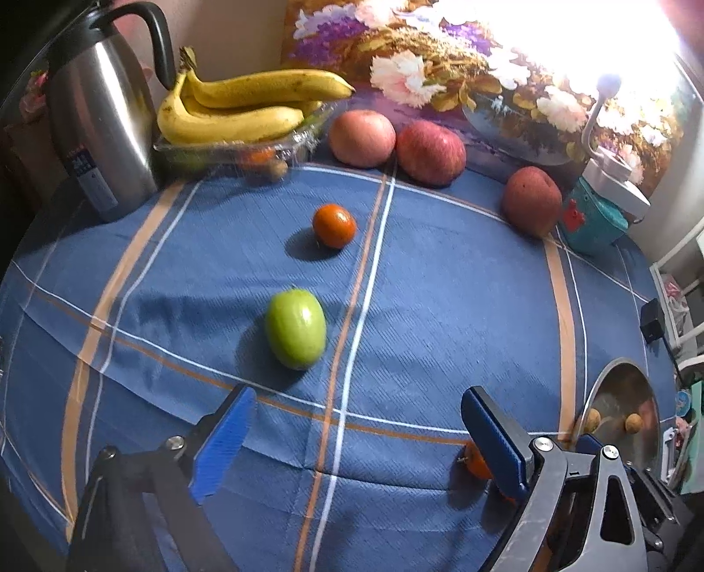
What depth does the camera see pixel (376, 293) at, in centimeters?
Looks like 21 cm.
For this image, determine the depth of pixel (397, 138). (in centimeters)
Close to 25 cm.
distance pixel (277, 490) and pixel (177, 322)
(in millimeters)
Roughly 141 mm.
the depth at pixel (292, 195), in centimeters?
Somewhere near 24 cm.
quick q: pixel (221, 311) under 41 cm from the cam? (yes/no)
yes
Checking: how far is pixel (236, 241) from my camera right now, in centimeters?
The depth is 21 cm.
